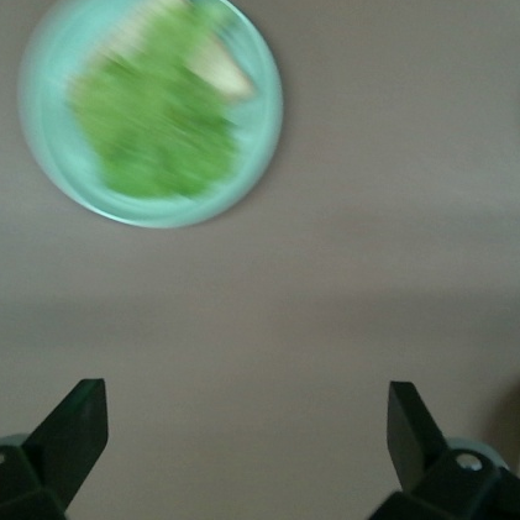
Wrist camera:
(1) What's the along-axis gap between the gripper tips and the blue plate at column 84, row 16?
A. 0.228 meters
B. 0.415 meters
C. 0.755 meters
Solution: A
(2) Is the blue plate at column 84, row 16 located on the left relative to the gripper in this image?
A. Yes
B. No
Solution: A
